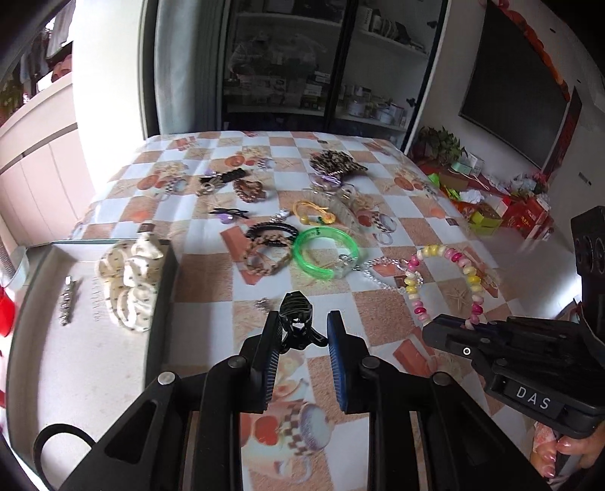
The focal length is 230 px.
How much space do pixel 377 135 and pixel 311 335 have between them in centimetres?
118.8

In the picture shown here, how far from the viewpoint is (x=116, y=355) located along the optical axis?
15.3 cm

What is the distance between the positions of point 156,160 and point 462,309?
2.022 feet

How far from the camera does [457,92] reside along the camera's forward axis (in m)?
1.011

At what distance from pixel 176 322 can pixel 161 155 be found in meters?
0.414

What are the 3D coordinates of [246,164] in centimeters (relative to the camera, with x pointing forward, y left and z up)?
(41.8, 11.4, 18.3)

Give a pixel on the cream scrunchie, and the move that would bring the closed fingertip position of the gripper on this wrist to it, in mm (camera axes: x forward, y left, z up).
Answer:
(130, 281), offset (41, 162, 13)

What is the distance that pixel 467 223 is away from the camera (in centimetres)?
38.9

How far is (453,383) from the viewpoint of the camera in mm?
62

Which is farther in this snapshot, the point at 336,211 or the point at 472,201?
the point at 472,201

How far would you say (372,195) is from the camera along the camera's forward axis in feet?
1.314

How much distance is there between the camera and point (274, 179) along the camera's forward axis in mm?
389

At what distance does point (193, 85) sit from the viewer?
451 mm

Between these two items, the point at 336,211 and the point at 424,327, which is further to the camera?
the point at 336,211

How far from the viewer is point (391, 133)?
3.419ft

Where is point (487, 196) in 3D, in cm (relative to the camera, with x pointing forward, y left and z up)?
(135.7, -140.7, 47.7)

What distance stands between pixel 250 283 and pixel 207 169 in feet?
0.917

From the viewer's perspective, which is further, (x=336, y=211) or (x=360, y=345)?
(x=336, y=211)
